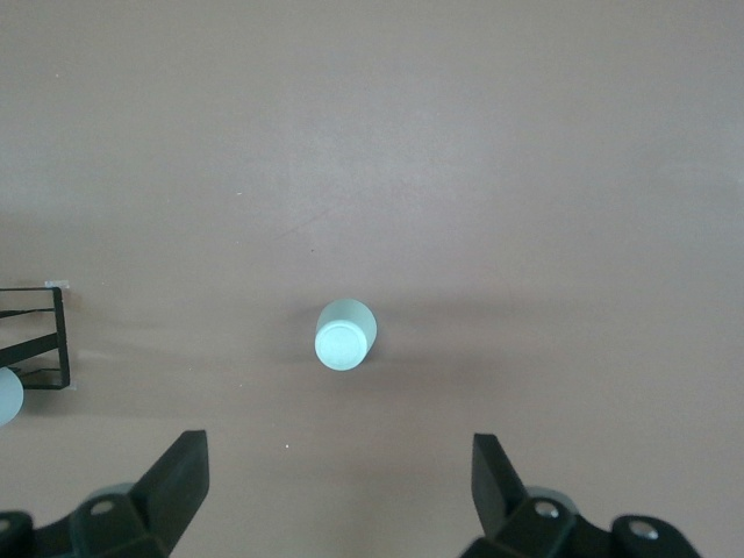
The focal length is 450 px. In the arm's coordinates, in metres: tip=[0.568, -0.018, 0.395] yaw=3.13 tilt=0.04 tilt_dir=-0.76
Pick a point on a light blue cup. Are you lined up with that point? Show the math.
Light blue cup: at (347, 326)
Spot straight below the gripper: (372, 300)
Gap right in the picture ~ -0.025 m
Gap up in the picture ~ -0.015 m
Picture right, in the arm's axes = (cos(yaw), sin(yaw)) = (cos(3.13), sin(3.13)) = (-1.000, 0.012)
Picture up, in the arm's axes = (-sin(yaw), cos(yaw)) = (-0.012, -1.000)
Move = gap right * picture right + gap up * picture up = -0.025 * (-1.000, 0.012) + (-0.015) * (-0.012, -1.000) = (0.025, 0.015) m
New position = tip + move = (0.568, -0.018) + (0.025, 0.015) = (0.593, -0.003) m
Distance to move = sqrt(0.025**2 + 0.015**2) = 0.029 m
Lined up (within 0.02 m)? 0.029 >= 0.02, so no
